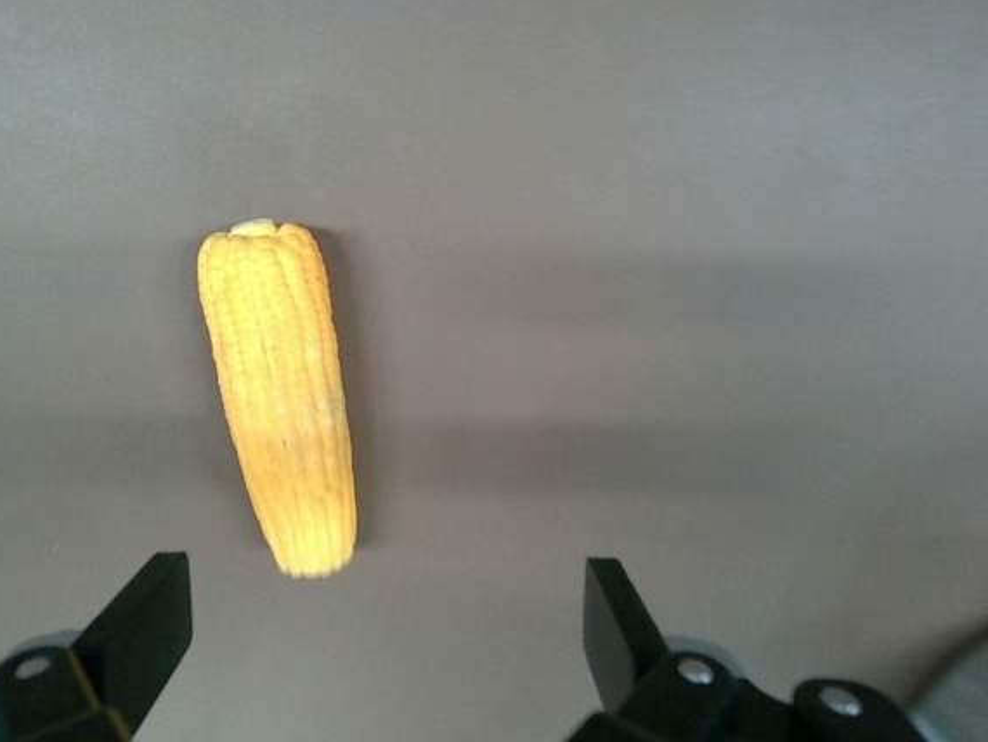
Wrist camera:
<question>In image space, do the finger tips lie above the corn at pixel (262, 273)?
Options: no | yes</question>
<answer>no</answer>
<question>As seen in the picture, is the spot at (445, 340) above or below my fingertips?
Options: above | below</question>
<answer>above</answer>
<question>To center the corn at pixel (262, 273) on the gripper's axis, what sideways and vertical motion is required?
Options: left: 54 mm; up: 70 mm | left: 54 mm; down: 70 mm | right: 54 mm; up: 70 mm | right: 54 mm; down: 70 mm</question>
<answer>left: 54 mm; up: 70 mm</answer>
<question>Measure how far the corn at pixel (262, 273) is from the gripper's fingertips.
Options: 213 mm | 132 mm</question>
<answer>132 mm</answer>
